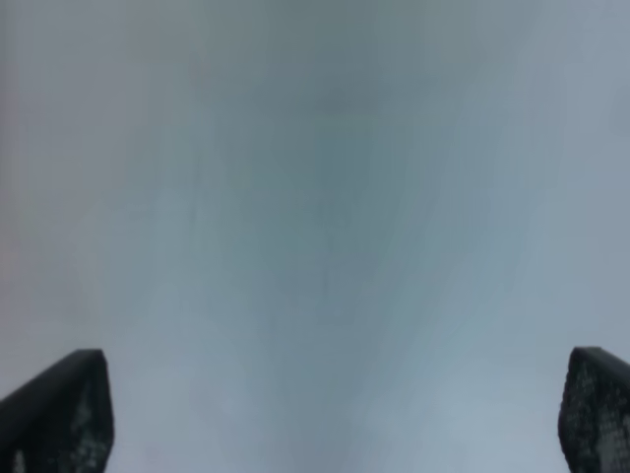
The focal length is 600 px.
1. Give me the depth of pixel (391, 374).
34 cm.
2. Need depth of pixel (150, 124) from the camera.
32 cm.
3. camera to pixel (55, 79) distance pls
32 cm.
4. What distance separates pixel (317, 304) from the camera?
33 cm.
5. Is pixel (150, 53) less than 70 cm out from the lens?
Yes.
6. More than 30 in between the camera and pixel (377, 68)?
No.
